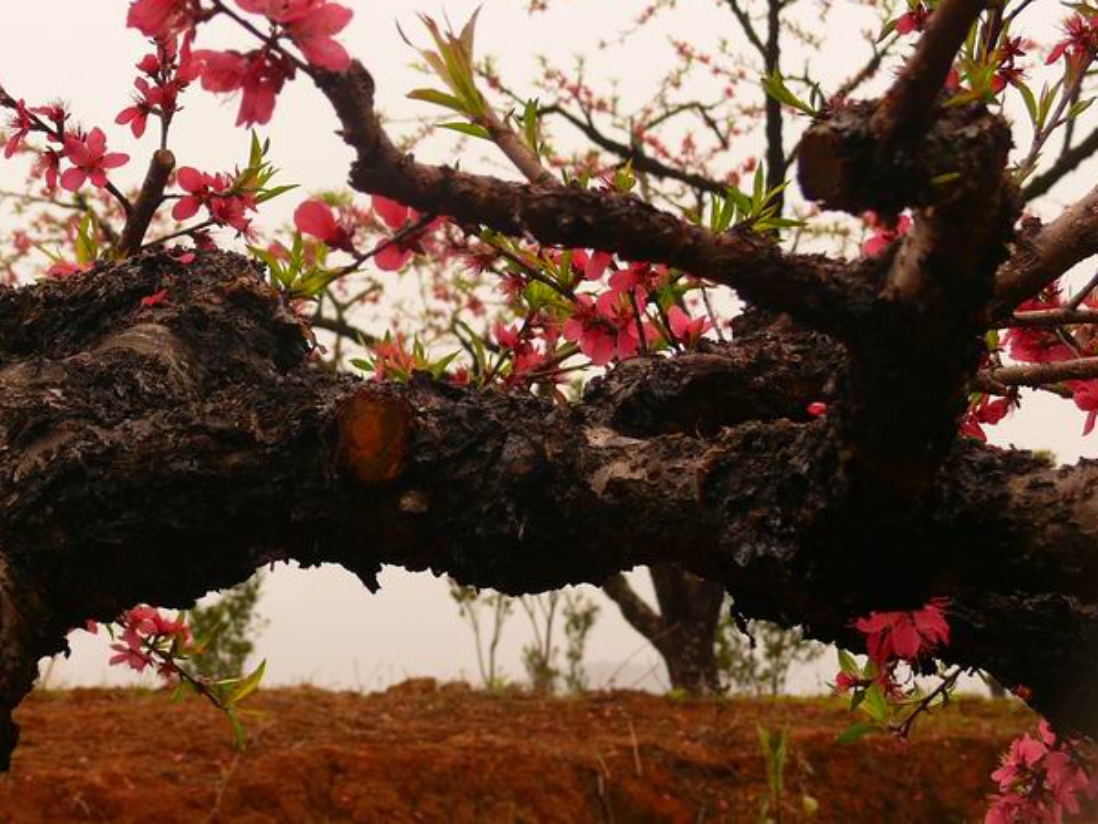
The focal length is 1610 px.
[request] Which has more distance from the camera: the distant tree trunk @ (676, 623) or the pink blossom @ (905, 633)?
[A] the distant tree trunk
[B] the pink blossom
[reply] A
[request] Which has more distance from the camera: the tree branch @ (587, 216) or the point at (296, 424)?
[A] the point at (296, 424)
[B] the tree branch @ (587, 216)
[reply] A
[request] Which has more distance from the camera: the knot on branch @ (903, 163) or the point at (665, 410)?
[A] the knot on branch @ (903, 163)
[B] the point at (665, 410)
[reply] B
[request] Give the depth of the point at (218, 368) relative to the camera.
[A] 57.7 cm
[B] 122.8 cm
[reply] B
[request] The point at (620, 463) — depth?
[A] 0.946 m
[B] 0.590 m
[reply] A
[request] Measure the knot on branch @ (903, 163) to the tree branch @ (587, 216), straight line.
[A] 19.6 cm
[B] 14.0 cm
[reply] B
